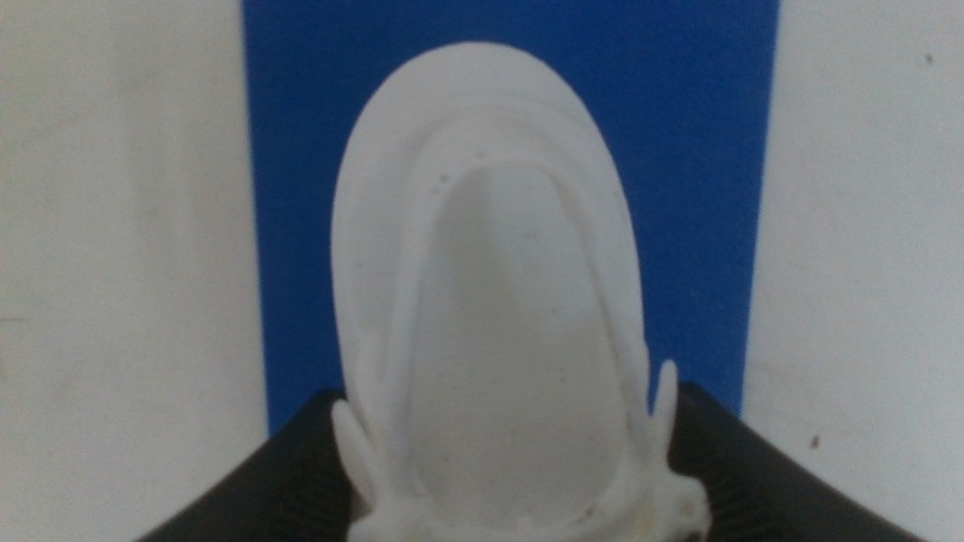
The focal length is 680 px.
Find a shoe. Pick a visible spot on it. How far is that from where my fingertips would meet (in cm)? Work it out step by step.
Where the fingertips would meet: pixel (510, 438), depth ≈ 11.9 cm
Shoe: pixel (503, 441), depth ≈ 11.9 cm
Forward = object depth − fingertip depth = 11.9 − 11.9 = 0.0 cm
Right of the fingertips ≈ -0.1 cm
Down from the fingertips ≈ 0.1 cm
Straight-line distance = √(forward² + right² + down²) = √(0.0² + (-0.1)² + 0.1²) = 0.1 cm
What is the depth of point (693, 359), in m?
0.147
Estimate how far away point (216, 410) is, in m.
0.156
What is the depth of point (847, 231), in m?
0.140
